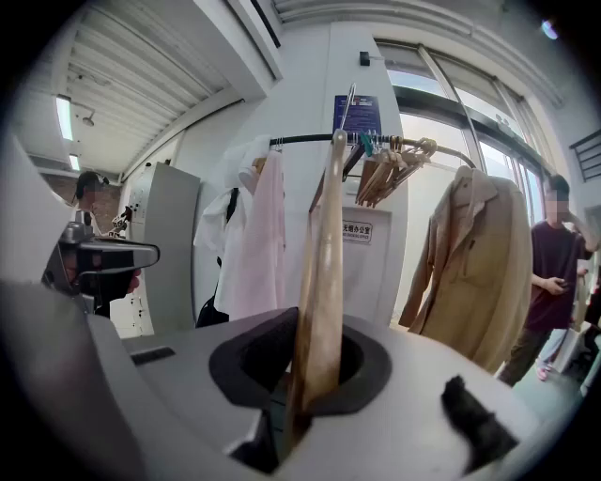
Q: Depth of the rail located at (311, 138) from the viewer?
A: 49.3 cm
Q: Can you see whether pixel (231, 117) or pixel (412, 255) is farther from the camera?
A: pixel (231, 117)
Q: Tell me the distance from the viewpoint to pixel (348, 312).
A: 73.4 cm
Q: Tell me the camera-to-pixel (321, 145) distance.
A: 77.6 cm
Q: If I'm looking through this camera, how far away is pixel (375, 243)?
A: 70.6 cm
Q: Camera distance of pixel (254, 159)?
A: 33.3 cm
